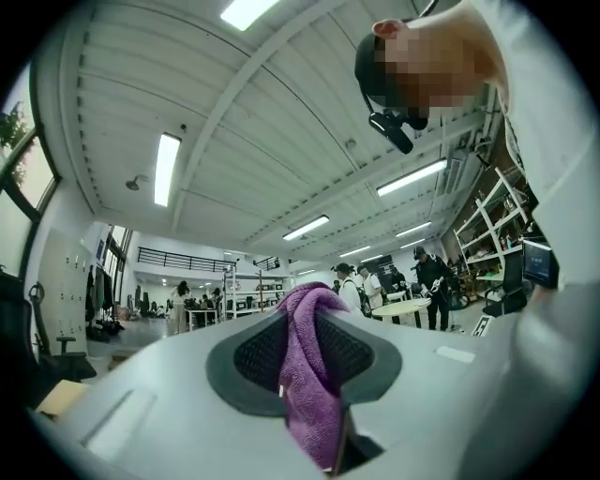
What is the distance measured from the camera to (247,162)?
1919 mm

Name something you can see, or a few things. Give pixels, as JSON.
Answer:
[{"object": "cloth", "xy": [308, 375]}]
